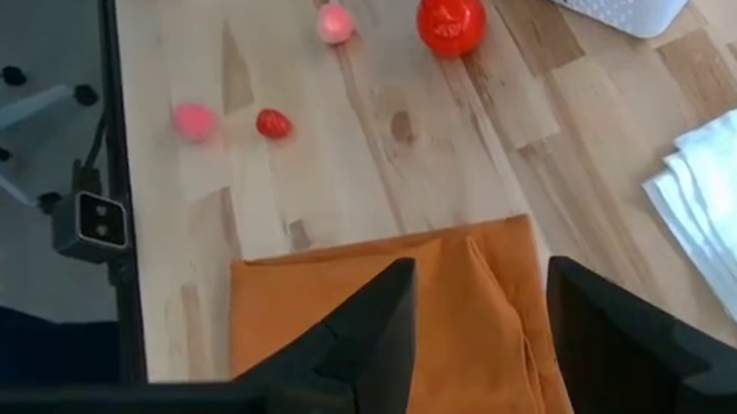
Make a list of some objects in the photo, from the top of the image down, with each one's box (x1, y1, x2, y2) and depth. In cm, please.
pink ball: [317, 3, 355, 45], 42.7 cm
pink ball: [173, 104, 217, 143], 43.5 cm
red strawberry: [255, 109, 293, 140], 41.5 cm

